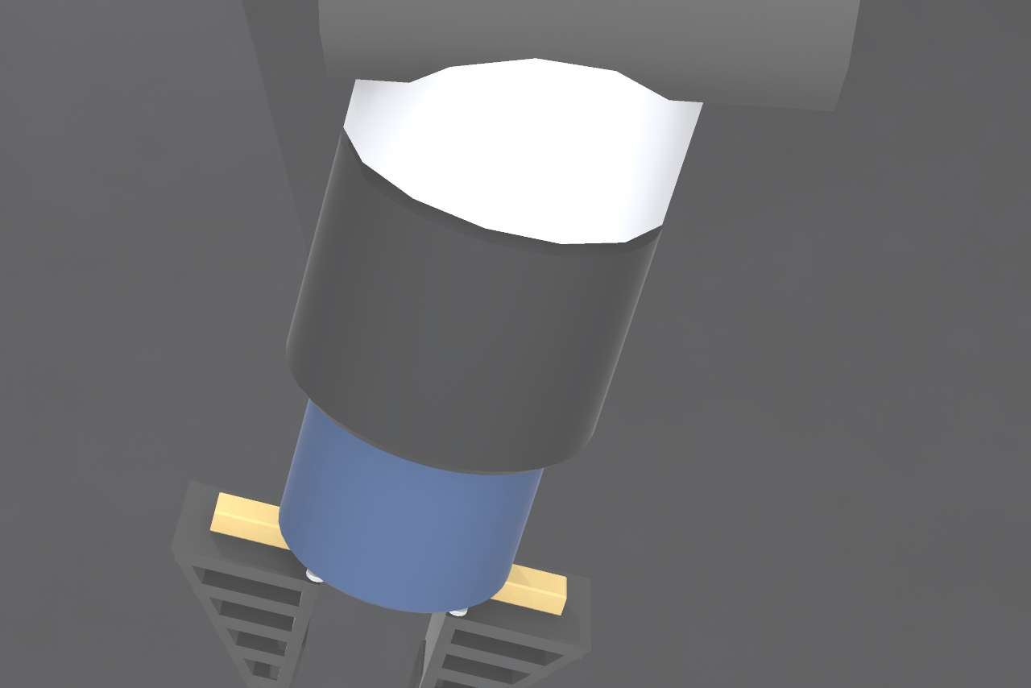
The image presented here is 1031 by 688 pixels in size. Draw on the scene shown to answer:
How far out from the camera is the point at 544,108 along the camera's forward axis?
0.47 metres

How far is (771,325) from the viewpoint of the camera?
0.91m

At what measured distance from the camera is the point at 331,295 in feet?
1.66

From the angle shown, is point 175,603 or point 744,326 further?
point 744,326

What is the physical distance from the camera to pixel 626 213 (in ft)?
1.60

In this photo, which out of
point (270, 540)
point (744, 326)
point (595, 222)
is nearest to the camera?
point (595, 222)

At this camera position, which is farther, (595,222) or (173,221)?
(173,221)

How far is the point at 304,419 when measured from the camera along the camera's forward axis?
0.54 meters

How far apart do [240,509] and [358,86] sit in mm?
116

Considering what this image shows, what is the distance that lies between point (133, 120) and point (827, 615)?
0.35 metres

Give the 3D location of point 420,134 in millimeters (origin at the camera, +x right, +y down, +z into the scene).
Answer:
(-20, -43, 480)

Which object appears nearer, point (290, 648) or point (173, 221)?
point (290, 648)

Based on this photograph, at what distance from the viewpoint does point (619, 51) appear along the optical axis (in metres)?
0.46

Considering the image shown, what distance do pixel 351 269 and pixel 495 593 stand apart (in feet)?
0.32

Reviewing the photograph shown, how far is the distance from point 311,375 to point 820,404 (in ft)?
1.34

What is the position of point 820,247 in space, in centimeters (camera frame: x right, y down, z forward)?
(12.2, -3.8, 92.6)

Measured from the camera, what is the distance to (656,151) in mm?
484

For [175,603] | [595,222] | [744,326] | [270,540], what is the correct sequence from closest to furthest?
[595,222]
[270,540]
[175,603]
[744,326]

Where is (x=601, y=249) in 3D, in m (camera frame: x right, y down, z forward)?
(0.018, -0.020, 0.492)

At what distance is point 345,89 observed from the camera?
3.153ft

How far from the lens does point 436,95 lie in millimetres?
474

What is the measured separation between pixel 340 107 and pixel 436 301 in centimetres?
47.7

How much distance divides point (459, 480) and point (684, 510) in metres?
0.36
